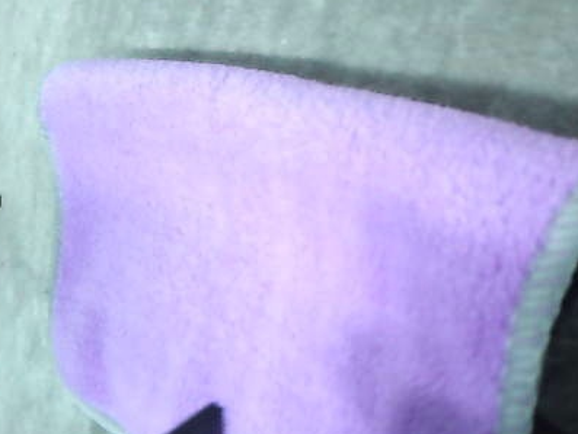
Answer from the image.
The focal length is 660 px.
depth separation the surface at <374, 264> to the surface at <286, 47> (centimetres)	6
direct distance the surface at <406, 385>–the surface at <240, 70> (centimetres)	10
the surface at <240, 70> range from camera (centimetres)	18
nearest to cam (the surface at <406, 385>|the surface at <226, 248>)	surface at <406, 385>
the surface at <291, 347> depth (from camera) (centimetres)	16
